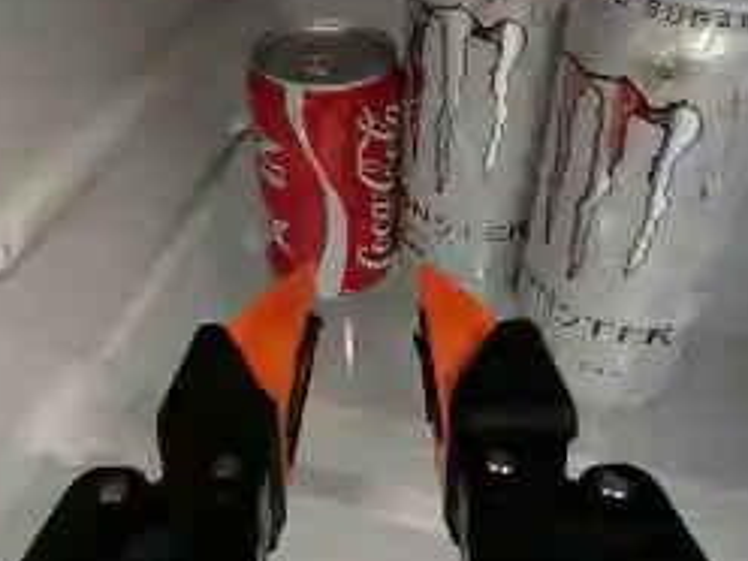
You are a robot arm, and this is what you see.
Q: will need to grip the small red can, how wide is it
In inches, please.
A: I'd estimate 2.1 inches.
Q: How far into the scene is the small red can, counting from the camera? In inches, please.
A: 10.1 inches or so.
Q: What size is the small red can along its longest edge? In inches, please.
A: Approximately 4.1 inches.
